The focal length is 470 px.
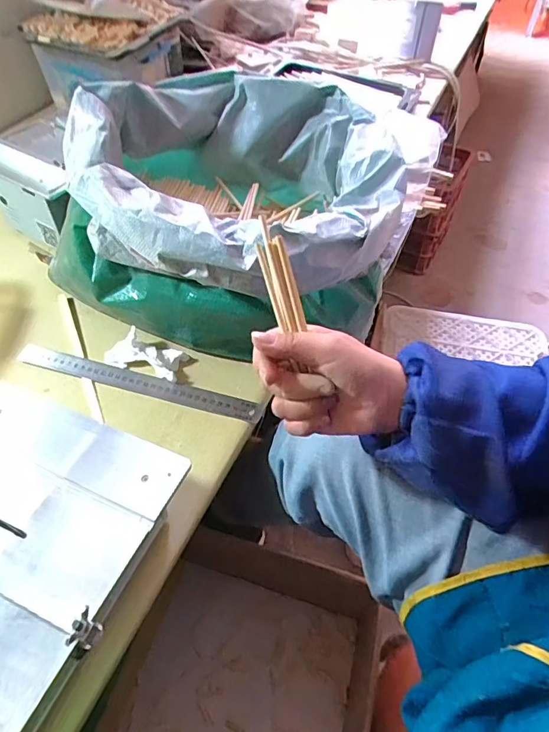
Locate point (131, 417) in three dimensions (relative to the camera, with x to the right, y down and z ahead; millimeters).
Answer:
(-170, 62, 564)

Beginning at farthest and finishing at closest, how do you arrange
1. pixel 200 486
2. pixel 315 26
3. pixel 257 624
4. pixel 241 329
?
pixel 315 26
pixel 257 624
pixel 241 329
pixel 200 486

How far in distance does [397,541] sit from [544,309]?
1503mm

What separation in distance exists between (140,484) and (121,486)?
0.055ft

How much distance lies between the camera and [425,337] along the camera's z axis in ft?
3.85

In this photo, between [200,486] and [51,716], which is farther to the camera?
[200,486]

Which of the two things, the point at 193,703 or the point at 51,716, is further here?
the point at 193,703

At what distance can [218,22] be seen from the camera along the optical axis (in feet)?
4.14

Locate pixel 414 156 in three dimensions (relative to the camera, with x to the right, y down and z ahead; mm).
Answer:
(293, -439, 994)

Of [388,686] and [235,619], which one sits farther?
[235,619]

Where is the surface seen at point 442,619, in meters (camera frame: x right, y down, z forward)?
(0.145, 0.218, 0.408)

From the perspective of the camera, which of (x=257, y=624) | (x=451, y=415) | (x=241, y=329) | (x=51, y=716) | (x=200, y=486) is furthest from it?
(x=257, y=624)

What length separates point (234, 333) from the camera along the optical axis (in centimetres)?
57.3

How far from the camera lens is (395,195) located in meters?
0.51

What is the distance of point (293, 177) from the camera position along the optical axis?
68.4 centimetres

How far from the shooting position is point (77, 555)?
1.227 ft

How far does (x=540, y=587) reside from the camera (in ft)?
1.25

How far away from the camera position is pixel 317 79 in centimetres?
102.8

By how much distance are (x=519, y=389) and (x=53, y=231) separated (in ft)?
2.15

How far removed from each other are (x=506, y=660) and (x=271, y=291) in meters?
0.34

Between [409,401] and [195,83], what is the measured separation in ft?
1.65

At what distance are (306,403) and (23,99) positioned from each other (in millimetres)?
1101

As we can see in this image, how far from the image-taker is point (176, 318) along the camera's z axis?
580mm
